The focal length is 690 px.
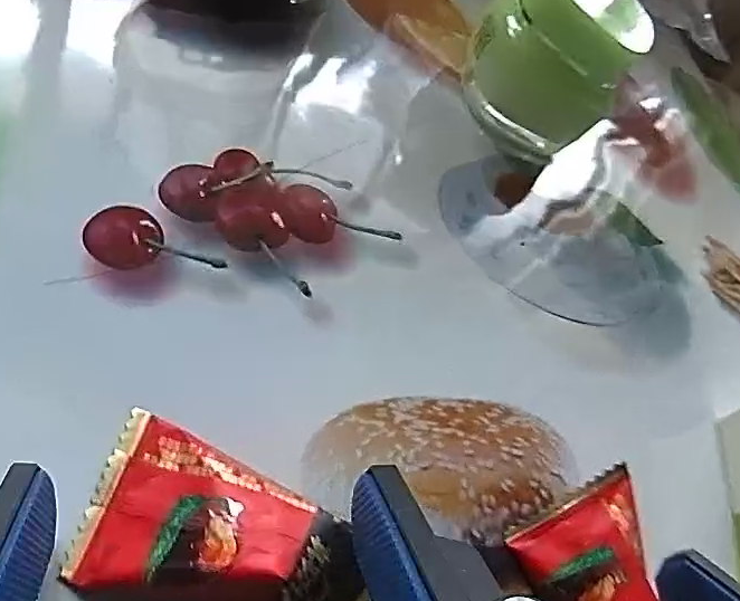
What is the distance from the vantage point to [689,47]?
0.44m

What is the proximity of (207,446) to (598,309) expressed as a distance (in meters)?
0.15

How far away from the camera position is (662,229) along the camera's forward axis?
281 millimetres

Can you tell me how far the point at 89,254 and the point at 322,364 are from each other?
0.197 ft

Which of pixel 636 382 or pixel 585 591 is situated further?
pixel 636 382

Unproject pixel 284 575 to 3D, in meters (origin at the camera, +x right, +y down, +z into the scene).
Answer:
(-0.013, 0.048, 0.112)

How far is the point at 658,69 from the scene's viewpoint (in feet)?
1.24

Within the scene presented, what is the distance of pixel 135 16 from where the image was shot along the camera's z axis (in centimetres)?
18.7

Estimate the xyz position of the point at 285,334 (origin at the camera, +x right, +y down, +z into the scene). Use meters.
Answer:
(-0.020, 0.008, 0.161)

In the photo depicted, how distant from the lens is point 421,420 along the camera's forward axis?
0.17 metres

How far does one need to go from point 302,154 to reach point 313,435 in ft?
0.27

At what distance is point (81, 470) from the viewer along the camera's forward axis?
4.81 inches

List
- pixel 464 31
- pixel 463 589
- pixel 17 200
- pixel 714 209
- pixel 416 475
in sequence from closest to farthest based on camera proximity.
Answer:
pixel 463 589
pixel 17 200
pixel 416 475
pixel 464 31
pixel 714 209

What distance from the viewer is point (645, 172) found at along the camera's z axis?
0.30m

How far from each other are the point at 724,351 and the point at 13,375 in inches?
10.49

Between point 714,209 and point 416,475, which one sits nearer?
point 416,475

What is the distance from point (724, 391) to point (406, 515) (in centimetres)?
20.5

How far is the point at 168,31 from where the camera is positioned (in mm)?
190

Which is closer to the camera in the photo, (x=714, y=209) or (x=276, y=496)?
(x=276, y=496)

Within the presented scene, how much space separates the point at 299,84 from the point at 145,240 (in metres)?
0.08

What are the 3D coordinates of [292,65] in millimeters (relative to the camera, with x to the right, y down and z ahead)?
(-22, -75, 209)

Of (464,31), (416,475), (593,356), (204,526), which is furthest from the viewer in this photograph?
(464,31)

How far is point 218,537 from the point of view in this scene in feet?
0.38
